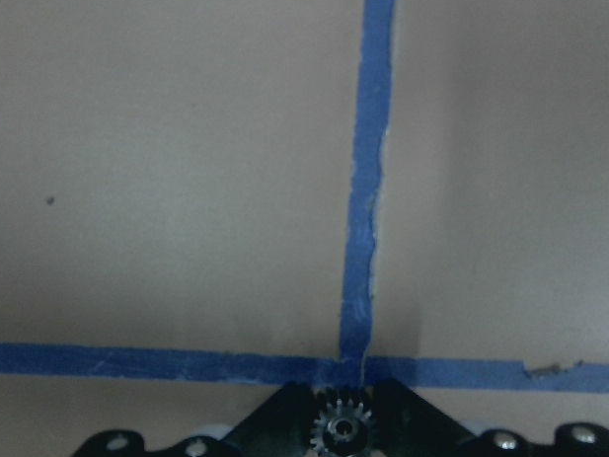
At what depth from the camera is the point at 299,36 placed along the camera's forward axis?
0.131 meters

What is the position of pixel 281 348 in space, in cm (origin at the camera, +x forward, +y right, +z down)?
(14.2, -0.7, 3.8)

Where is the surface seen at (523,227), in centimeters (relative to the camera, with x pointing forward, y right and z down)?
(14.0, 6.7, 0.0)

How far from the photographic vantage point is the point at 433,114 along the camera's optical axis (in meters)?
0.135

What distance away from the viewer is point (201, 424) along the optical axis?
0.474ft

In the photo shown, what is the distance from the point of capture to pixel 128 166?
13.4 centimetres

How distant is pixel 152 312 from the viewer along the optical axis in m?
0.140

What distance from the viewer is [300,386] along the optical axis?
0.467 ft

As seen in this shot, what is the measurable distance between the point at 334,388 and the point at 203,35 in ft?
0.369

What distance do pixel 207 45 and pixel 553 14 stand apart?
100mm

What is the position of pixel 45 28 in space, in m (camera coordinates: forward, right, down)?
(0.129, -0.073, -0.057)

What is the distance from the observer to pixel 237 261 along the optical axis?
0.454ft

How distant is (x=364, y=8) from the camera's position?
0.430 feet

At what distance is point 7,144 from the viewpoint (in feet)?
0.434

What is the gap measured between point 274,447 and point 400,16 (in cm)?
12.1

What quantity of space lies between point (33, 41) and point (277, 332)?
11.0cm

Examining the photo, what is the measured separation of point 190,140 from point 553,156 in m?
0.108

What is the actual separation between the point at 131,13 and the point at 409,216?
0.325 ft
